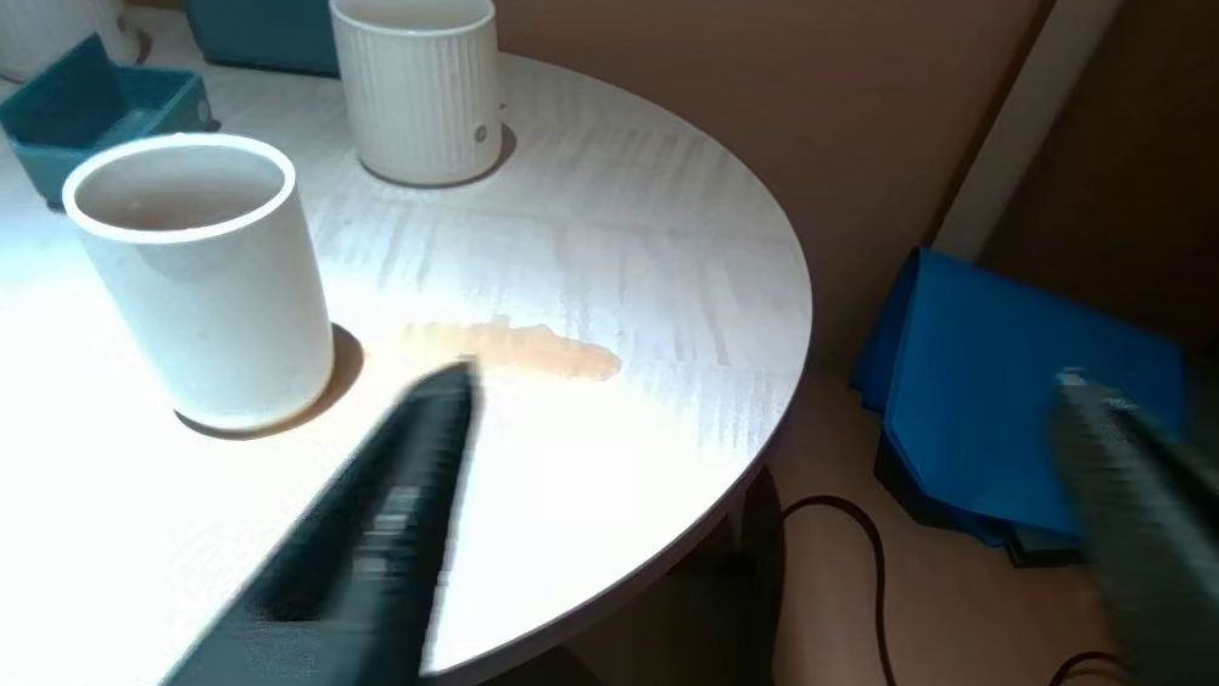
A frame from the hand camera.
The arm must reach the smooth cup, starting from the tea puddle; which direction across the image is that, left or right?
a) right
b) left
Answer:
b) left
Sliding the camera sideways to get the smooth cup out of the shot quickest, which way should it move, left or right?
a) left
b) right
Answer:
b) right
